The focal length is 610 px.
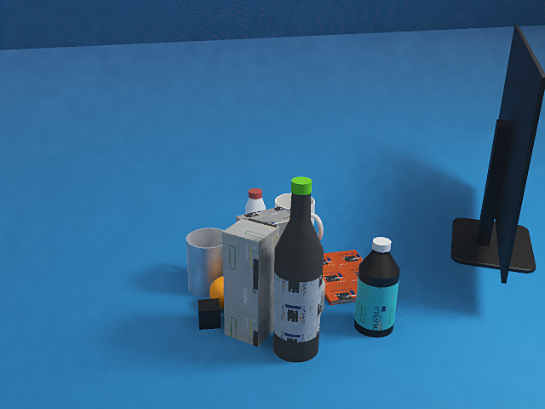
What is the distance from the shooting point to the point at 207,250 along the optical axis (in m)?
1.11

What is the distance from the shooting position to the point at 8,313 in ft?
3.60

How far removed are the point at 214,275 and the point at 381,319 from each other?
1.039 ft

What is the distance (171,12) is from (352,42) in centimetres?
111.8

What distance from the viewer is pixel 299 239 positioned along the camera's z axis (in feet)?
2.98

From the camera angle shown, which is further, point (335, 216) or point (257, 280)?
point (335, 216)

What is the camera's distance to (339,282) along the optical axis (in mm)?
1192

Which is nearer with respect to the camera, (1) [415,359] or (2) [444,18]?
(1) [415,359]

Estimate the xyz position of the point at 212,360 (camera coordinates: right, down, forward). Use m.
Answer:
(-0.097, 0.251, 0.987)

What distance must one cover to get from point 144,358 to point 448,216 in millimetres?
843

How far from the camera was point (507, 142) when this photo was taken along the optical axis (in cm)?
123.7

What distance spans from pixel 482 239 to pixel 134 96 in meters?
1.64

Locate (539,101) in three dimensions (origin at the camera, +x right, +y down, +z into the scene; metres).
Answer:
(0.411, -0.158, 0.939)

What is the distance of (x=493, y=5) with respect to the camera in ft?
14.41

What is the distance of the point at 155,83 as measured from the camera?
271.8cm

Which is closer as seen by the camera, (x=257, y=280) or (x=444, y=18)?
(x=257, y=280)

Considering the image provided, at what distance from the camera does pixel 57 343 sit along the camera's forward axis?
1020 millimetres

